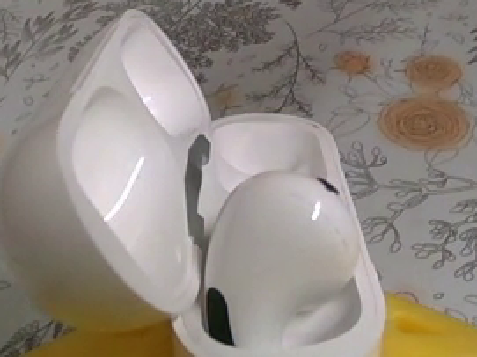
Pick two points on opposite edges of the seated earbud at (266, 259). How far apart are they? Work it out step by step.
True size ~ 1.5 cm
Opposite edges: (206, 259), (358, 259)
Size in the image = 358 - 206 = 152 px
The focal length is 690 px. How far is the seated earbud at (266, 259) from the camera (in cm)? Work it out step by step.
Depth = focal length * true size / size in the image = 690 * 1.5 / 152 = 6.8 cm
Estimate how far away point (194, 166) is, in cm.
8.7
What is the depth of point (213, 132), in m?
0.102
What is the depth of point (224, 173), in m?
0.095
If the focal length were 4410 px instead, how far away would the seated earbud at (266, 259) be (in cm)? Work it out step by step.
Depth = focal length * true size / size in the image = 4410 * 1.5 / 152 = 43.5 cm
